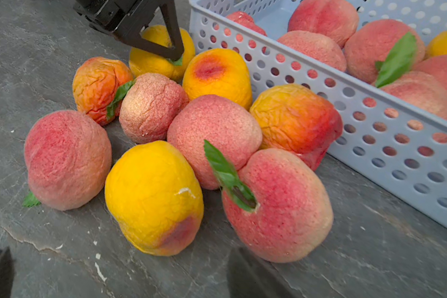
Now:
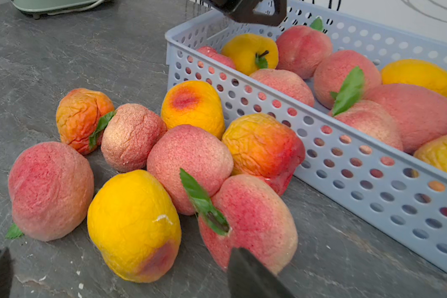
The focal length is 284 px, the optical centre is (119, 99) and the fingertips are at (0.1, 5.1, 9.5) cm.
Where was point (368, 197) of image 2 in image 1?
[412, 177]
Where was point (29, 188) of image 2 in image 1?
[45, 157]
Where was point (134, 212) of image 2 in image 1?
[154, 184]
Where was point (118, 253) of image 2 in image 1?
[137, 225]
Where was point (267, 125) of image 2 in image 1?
[301, 97]
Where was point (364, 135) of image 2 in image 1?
[416, 109]
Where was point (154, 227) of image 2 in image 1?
[176, 200]
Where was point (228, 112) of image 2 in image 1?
[255, 83]
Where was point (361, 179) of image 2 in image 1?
[406, 157]
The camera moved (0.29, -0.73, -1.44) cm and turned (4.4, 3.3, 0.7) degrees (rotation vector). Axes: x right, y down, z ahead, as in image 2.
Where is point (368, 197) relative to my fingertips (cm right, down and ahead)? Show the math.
In image 1: (412, 177)
Lens distortion: small
With the camera's turn undone = (412, 177) rotated by (-4.4, -3.3, -0.7) degrees = (387, 193)
Shift in x = 387 − 368 = 19 px
Pixels from centre = 387 − 119 = 268 px
Depth = (focal length × move right − pixels from centre × move ahead) ÷ shift = (284 × 0.29 − 268 × (-1.44)) ÷ 19 = (82.36 − (-385.92)) ÷ 19 = 468.28 ÷ 19 = 24.6 cm
Right of the camera ≈ 21.7 cm
Down from the camera ≈ 7.9 cm
Offset = (right, down, depth) − fingertips = (21.7, 7.9, 24.6) − (0.1, 5.1, 9.5) = (21.6, 2.8, 15.1) cm
Between the fingers? no
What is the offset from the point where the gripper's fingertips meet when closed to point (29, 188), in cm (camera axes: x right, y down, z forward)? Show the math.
In image 1: (45, 157)
Lens distortion: small
With the camera's turn undone = (45, 157) rotated by (-4.4, -3.3, -0.7) degrees = (27, 182)
Shift in y = 182 − 188 = -6 px, too small to triangulate
Depth ≈ 20.4 cm
Right of the camera ≈ -6.5 cm
Down from the camera ≈ 6.0 cm
Offset = (right, down, depth) − fingertips = (-6.5, 6.0, 20.4) − (0.1, 5.1, 9.5) = (-6.6, 0.9, 10.9) cm
Between the fingers? no
